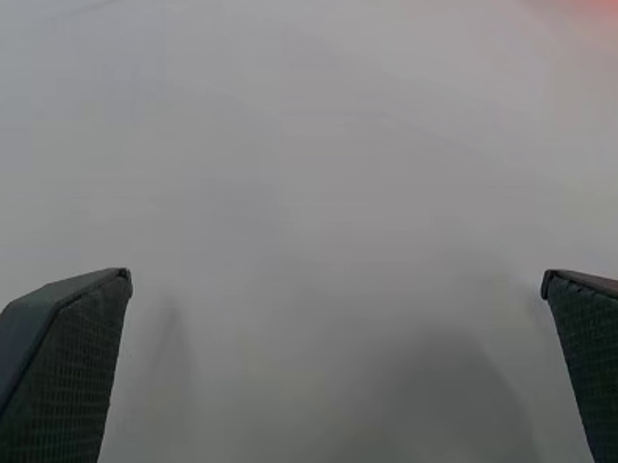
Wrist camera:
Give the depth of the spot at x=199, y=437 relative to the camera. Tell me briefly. The spot at x=199, y=437 is at a depth of 10.0 centimeters.
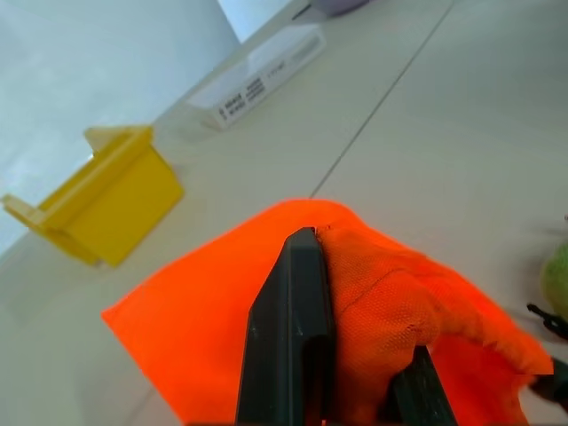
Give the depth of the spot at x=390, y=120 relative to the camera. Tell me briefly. The spot at x=390, y=120 is at a depth of 29.4 centimeters.
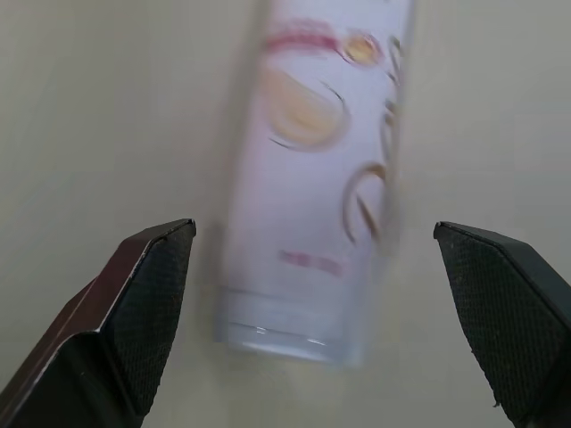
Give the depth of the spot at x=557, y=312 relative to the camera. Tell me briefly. The spot at x=557, y=312 is at a depth of 5.8 centimeters.
